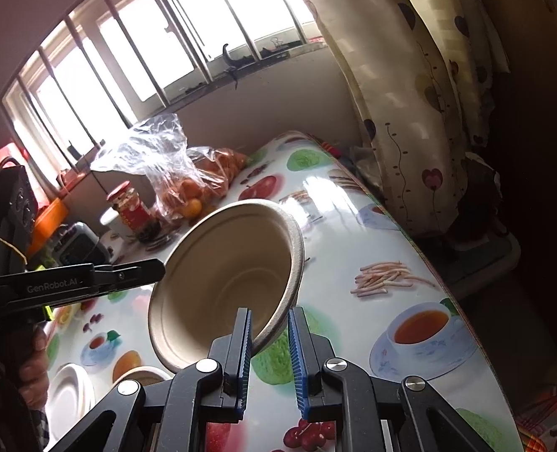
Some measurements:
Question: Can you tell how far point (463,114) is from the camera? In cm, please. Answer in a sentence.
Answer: Relative to the camera, point (463,114) sits at a depth of 58.9 centimeters.

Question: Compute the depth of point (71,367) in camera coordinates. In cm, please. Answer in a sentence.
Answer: The z-distance from the camera to point (71,367) is 26.0 centimeters.

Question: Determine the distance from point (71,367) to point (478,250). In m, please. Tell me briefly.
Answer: Straight-line distance, point (71,367) to point (478,250): 0.901 meters.

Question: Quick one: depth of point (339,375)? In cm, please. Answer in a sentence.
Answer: The distance between the lens and point (339,375) is 7.0 centimeters.

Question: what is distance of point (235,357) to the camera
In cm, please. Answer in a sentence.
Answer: The distance between the lens and point (235,357) is 8.0 centimeters.

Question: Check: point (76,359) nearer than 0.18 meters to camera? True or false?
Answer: false

